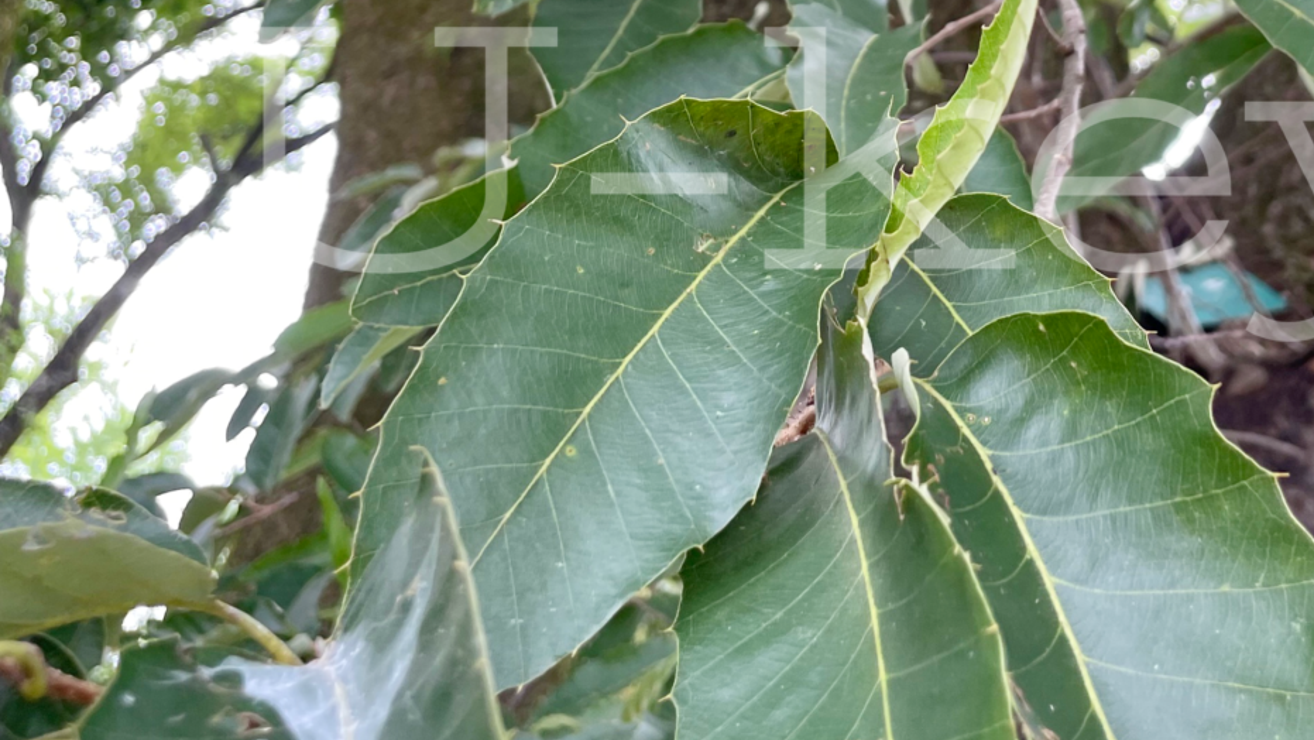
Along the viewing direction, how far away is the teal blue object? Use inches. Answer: 36.1 in
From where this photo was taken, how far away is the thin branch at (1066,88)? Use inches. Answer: 21.6 in
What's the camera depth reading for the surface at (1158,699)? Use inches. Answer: 14.7 in
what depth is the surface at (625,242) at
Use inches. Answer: 16.6 in
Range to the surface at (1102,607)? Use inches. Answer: 15.1 in
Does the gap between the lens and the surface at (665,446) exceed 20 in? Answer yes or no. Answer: no
